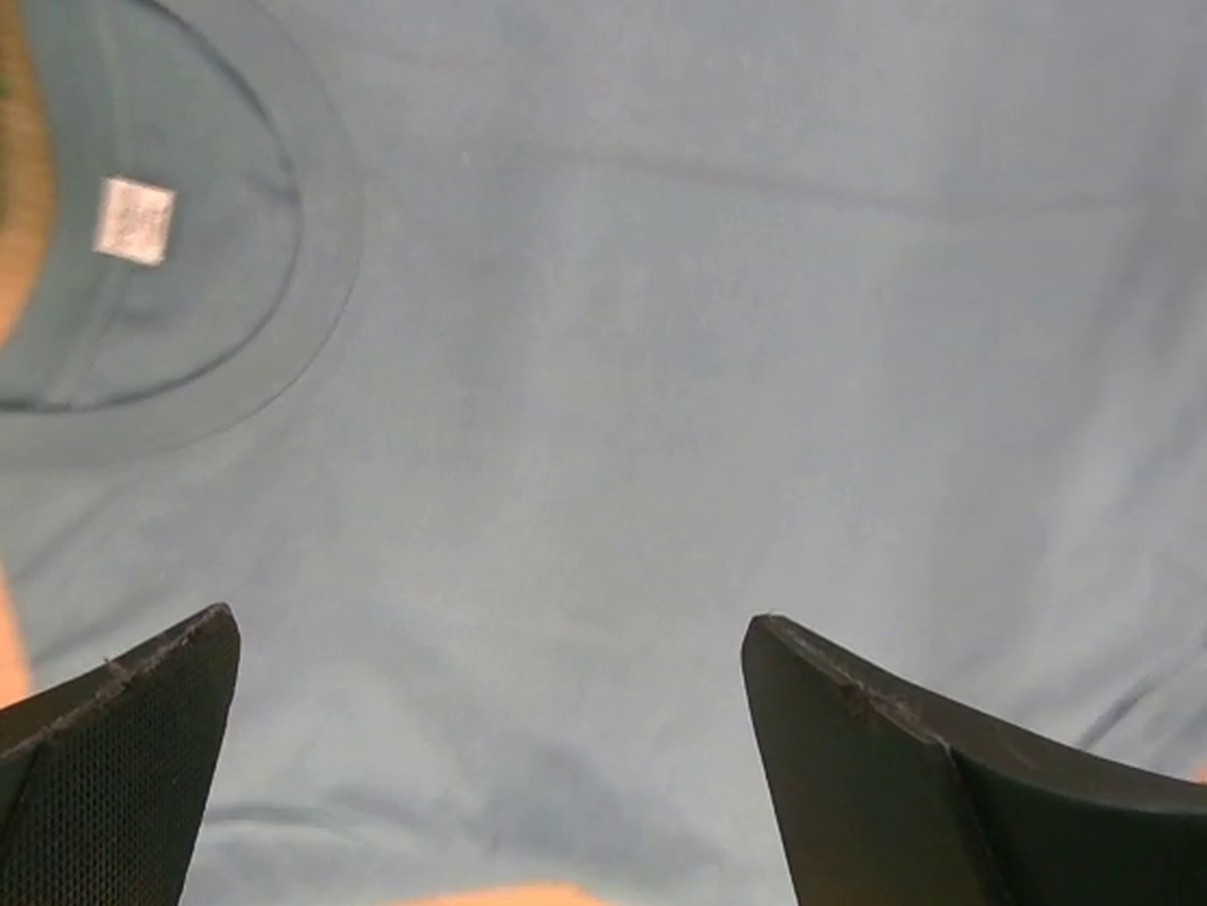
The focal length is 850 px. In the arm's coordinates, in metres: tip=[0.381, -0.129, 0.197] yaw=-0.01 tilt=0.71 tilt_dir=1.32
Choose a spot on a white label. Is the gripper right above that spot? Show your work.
White label: at (137, 212)
Spot straight below the gripper: (402, 473)
Error right in the image: about -0.091 m
Error up in the image: about 0.095 m
Image right, in the arm's axes = (cos(yaw), sin(yaw)) = (cos(-0.01), sin(-0.01)) = (1.000, -0.010)
Image up, in the arm's axes = (-sin(yaw), cos(yaw)) = (0.010, 1.000)
Move = error right * image right + error up * image up = -0.091 * (1.000, -0.010) + 0.095 * (0.010, 1.000) = (-0.090, 0.096) m
Goal = tip + move = (0.381, -0.129) + (-0.090, 0.096) = (0.291, -0.033) m
Distance to move = sqrt((-0.090)^2 + 0.096^2) = 0.132 m
Lined up (within 0.02 m)? 0.132 >= 0.02, so no
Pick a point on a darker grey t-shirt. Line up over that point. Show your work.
Darker grey t-shirt: at (565, 338)
Spot straight below the gripper: (402, 473)
Error right in the image: about 0.065 m
Error up in the image: about 0.053 m
Image right, in the arm's axes = (cos(yaw), sin(yaw)) = (cos(-0.01), sin(-0.01)) = (1.000, -0.010)
Image up, in the arm's axes = (-sin(yaw), cos(yaw)) = (0.010, 1.000)
Move = error right * image right + error up * image up = 0.065 * (1.000, -0.010) + 0.053 * (0.010, 1.000) = (0.066, 0.052) m
Goal = tip + move = (0.381, -0.129) + (0.066, 0.052) = (0.447, -0.077) m
Distance to move = sqrt(0.066^2 + 0.052^2) = 0.084 m
Already lined up (within 0.02 m)? 0.084 >= 0.02, so no
